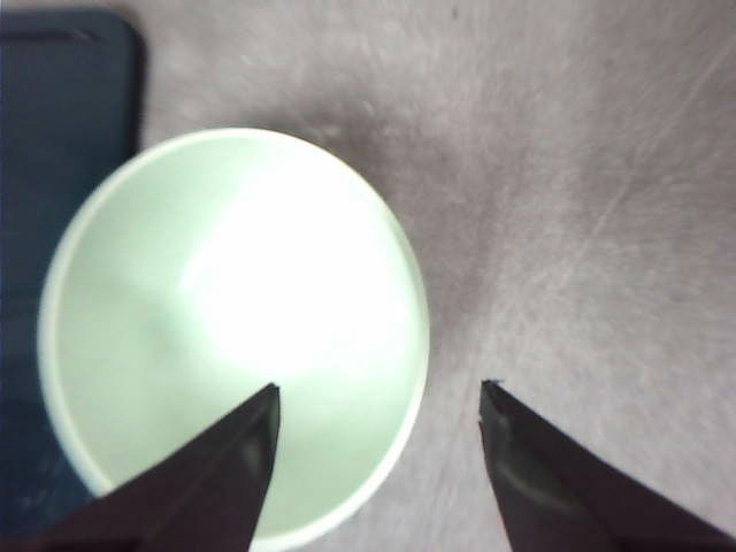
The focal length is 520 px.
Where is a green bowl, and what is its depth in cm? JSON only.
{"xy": [234, 263], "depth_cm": 23.1}
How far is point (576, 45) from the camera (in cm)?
20.4
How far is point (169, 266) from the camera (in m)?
0.22
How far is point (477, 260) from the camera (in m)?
0.21
